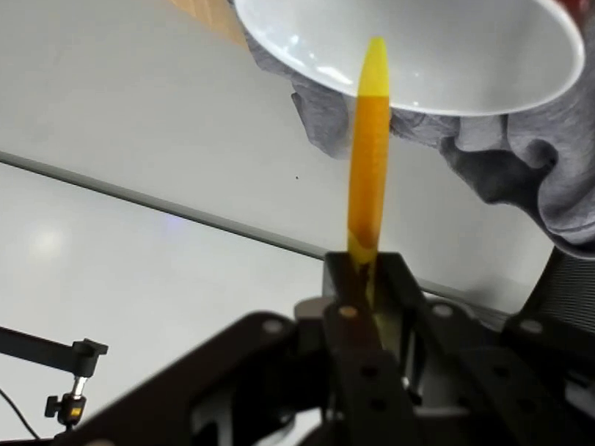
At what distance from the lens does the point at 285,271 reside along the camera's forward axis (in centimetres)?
141.0

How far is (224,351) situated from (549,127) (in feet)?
0.57

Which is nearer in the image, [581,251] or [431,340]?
[431,340]

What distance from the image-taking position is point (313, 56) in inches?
7.02

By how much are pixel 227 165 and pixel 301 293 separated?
38.7 centimetres

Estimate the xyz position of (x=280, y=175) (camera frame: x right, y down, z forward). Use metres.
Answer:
(-0.045, -0.123, 1.399)

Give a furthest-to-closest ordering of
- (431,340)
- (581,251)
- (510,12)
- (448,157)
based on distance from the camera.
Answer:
(448,157) > (581,251) > (510,12) > (431,340)

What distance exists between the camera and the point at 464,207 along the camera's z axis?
1.42m

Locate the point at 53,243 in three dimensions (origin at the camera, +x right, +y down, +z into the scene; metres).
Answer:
(-0.642, 0.053, 1.376)

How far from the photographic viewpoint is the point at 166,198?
1.39m

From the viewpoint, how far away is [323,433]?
3.62 inches

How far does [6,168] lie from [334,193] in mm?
862

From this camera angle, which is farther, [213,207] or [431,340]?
[213,207]

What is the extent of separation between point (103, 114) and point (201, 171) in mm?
291

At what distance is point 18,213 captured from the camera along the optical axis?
1370 millimetres

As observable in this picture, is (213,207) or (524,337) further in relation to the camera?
(213,207)

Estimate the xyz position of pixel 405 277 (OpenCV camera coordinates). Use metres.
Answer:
(0.029, 0.015, 0.150)

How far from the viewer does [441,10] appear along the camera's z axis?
0.575ft

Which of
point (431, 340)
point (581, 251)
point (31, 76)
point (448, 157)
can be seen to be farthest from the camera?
point (31, 76)

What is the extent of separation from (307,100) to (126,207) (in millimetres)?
1086

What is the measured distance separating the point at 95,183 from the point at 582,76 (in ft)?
4.38

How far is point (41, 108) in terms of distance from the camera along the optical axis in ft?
4.47

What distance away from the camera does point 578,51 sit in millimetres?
121
